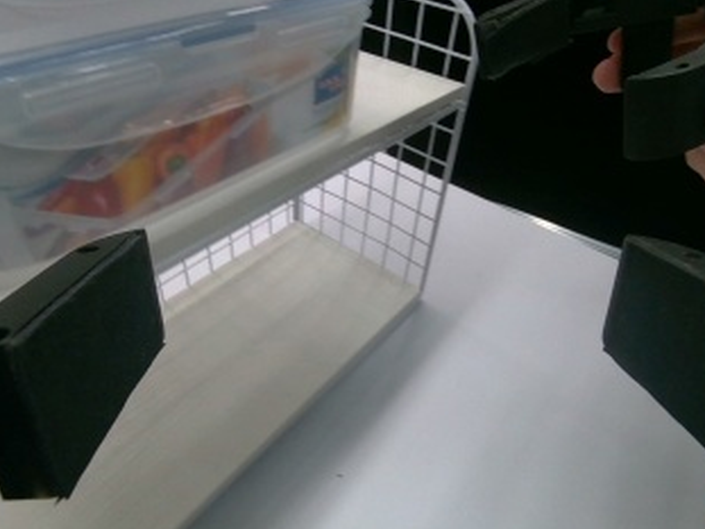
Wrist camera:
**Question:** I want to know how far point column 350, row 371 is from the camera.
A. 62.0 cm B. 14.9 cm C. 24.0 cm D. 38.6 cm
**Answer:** D

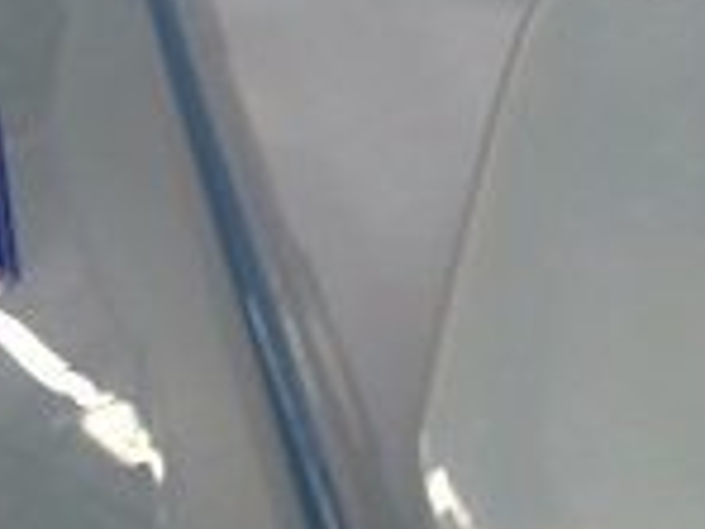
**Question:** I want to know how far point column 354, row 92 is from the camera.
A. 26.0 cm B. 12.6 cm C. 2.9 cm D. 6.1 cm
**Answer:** A

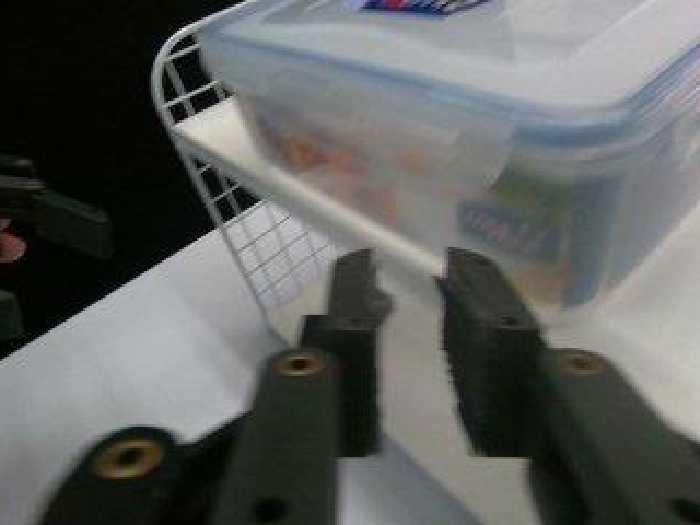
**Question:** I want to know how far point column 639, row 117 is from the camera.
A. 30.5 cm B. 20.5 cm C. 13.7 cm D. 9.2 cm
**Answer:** D

